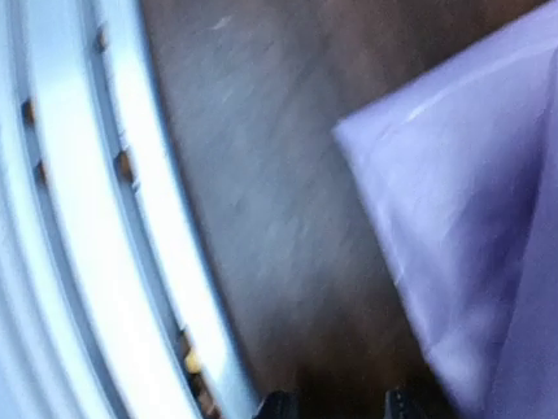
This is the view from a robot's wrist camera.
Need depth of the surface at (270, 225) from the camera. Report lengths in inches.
The surface at (270, 225) has a depth from the camera of 4.1 inches.
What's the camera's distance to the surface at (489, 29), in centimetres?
Along the camera's viewing axis, the surface at (489, 29) is 9.0 centimetres out.
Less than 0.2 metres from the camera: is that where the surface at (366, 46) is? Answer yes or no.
yes
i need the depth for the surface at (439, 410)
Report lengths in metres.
The surface at (439, 410) lies at roughly 0.100 metres from the camera.
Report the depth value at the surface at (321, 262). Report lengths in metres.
The z-distance from the camera to the surface at (321, 262) is 0.103 metres.
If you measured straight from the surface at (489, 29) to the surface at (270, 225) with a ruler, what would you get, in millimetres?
Straight-line distance, the surface at (489, 29) to the surface at (270, 225): 71 millimetres.
